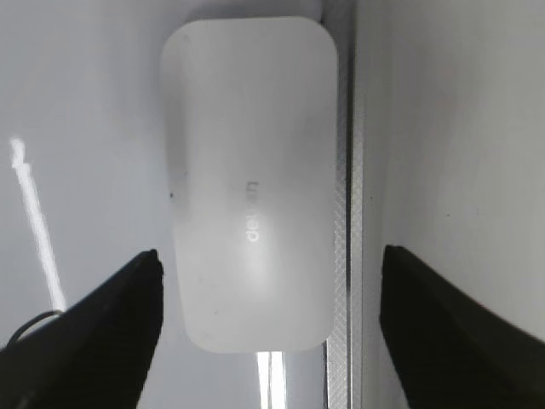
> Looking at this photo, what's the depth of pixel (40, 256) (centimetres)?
Its depth is about 20.0 cm.
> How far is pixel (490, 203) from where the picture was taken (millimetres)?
I'd estimate 193 mm.
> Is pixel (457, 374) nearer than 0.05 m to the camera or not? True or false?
false
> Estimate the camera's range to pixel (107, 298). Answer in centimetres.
Pixel (107, 298) sits about 9.1 cm away.
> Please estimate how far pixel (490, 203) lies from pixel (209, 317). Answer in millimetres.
They're about 135 mm apart.
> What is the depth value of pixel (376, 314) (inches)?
It's 8.3 in away.
